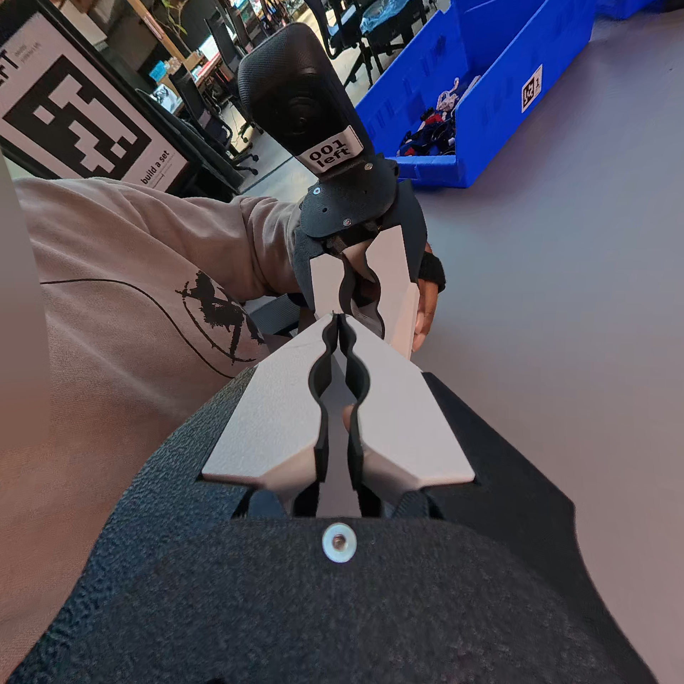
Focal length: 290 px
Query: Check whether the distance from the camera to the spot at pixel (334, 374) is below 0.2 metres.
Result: no
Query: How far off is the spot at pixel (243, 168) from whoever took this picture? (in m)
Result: The spot at pixel (243, 168) sits about 3.253 metres away.
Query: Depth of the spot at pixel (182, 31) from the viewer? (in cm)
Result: 463.9 centimetres, roughly.
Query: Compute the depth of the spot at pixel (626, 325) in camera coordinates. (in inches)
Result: The spot at pixel (626, 325) sits about 8.6 inches away.
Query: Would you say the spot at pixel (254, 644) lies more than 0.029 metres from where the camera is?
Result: yes
